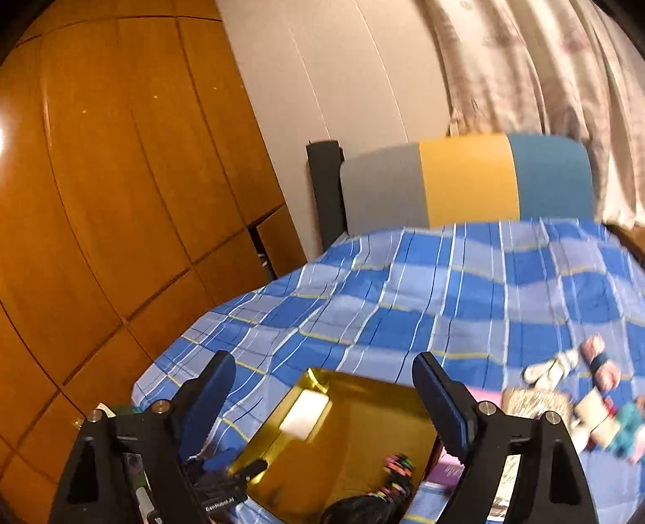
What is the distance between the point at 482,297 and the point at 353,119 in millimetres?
1021

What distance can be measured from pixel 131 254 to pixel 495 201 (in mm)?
1357

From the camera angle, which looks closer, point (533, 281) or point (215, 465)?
point (215, 465)

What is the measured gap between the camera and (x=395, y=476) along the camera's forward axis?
24.8 centimetres

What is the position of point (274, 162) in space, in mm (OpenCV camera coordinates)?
(-292, -611, 1478)

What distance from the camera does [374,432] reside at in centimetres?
35.0

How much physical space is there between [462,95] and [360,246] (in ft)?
2.67

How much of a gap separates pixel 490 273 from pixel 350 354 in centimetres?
44.7

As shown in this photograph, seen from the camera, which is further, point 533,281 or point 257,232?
point 257,232

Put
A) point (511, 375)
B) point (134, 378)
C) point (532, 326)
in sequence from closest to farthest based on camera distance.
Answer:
point (511, 375)
point (532, 326)
point (134, 378)

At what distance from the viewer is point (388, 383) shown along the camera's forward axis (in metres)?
0.38

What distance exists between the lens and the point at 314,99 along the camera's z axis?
1.17 meters

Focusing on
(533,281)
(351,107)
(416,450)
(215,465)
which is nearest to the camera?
(215,465)

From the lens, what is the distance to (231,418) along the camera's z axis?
437mm

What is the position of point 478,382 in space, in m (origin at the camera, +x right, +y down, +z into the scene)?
(0.275, 0.205, 0.355)

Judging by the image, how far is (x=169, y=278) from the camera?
2.987ft

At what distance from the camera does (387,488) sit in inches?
9.33

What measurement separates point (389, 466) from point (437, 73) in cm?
134.2

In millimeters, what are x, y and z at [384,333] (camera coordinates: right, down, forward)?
(142, 160, 560)

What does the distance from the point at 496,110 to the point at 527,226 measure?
0.52 m

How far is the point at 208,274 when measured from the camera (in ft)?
3.55

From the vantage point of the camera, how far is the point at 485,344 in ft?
1.36

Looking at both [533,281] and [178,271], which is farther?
[178,271]
